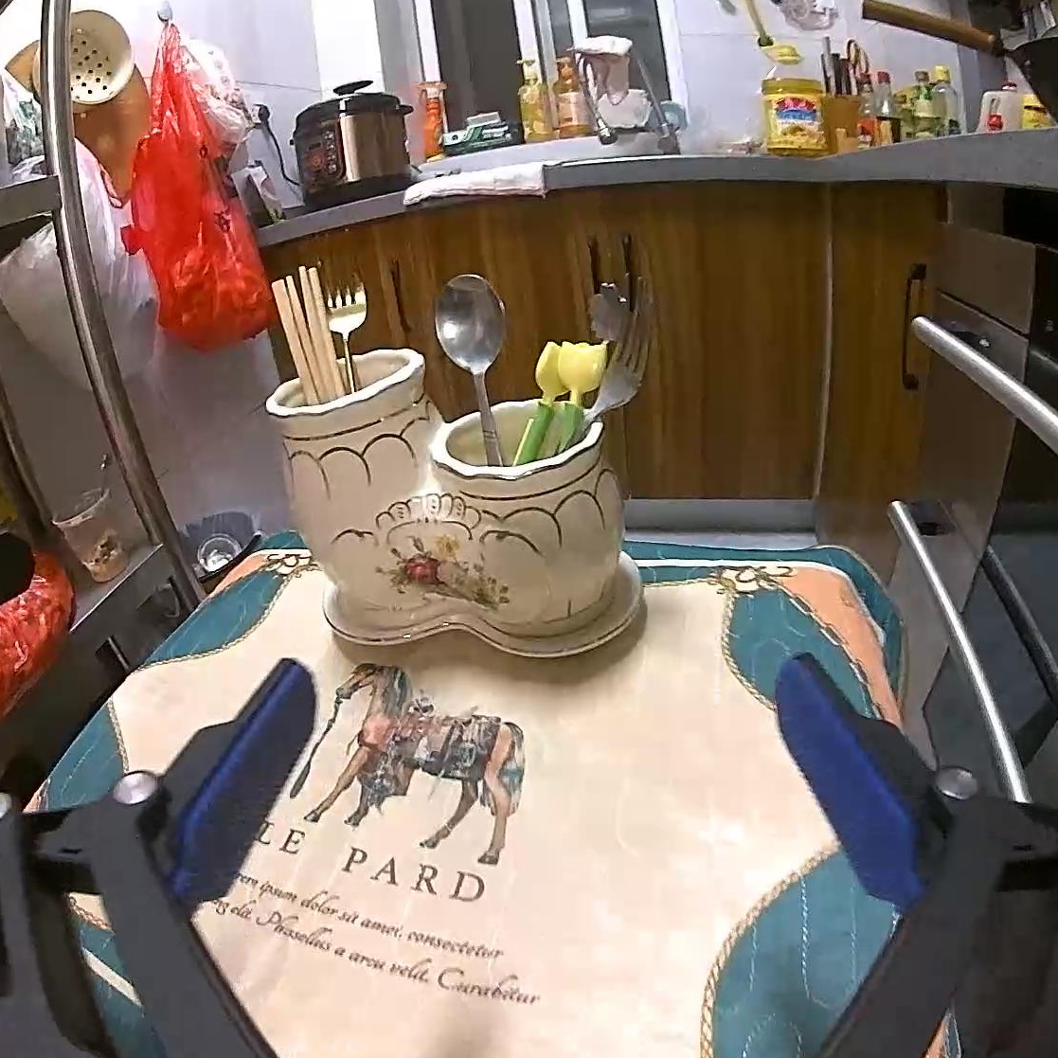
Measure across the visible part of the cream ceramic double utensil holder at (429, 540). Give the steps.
Actual size ≈ 15.4 cm
Edges: (306, 543), (611, 468)
Size in the image = √((611 - 306)² + (543 - 468)²) = 314 px
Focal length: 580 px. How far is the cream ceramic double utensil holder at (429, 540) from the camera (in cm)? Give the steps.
Depth = focal length × actual size / size in the image = 580 × 15.4 / 314 = 28.4 cm
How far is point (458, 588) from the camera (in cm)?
28.4
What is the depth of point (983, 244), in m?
0.361
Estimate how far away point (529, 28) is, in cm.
130.0
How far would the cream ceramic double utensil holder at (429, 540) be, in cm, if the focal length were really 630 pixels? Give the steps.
Depth = focal length × actual size / size in the image = 630 × 15.4 / 314 = 30.9 cm
